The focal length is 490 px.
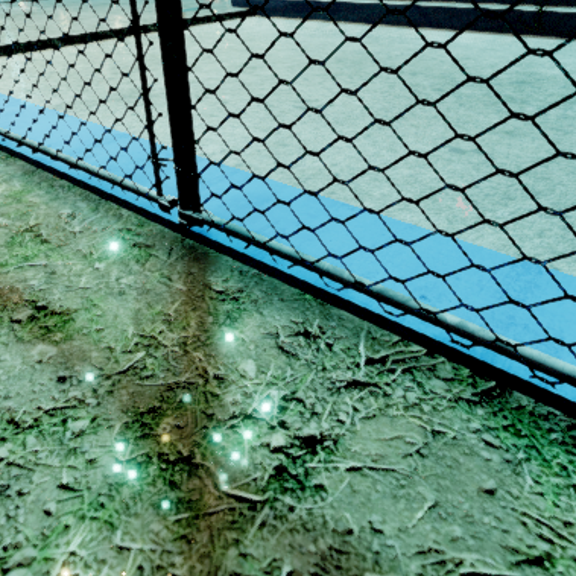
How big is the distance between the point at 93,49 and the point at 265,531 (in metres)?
5.10

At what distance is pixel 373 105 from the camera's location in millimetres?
2896

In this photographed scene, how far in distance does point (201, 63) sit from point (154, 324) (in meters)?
3.39

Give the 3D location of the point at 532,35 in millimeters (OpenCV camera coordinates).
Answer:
(2539, -2648, 4956)

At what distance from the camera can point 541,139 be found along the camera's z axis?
240 cm

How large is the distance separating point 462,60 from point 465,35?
136 centimetres

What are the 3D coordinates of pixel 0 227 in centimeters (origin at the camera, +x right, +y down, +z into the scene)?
(-109, -23, 176)

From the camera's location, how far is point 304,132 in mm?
2491

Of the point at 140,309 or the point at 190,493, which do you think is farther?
the point at 140,309

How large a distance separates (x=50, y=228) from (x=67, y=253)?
0.21 m

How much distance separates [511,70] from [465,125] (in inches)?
59.6

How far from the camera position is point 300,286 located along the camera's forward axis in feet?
4.78

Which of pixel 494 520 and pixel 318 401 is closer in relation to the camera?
pixel 494 520

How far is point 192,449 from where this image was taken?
1032mm

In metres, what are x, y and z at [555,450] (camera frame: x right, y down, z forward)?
(0.53, 0.32, 1.05)

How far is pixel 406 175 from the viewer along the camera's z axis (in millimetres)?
2044

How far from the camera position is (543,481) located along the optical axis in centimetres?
100

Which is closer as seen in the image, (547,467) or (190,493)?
(190,493)

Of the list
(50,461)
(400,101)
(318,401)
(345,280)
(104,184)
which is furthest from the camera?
(400,101)

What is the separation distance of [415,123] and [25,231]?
6.57 feet

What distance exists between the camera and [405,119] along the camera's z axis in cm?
267

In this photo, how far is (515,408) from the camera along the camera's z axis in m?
1.14

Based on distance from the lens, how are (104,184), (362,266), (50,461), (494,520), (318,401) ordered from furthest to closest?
(104,184), (362,266), (318,401), (50,461), (494,520)
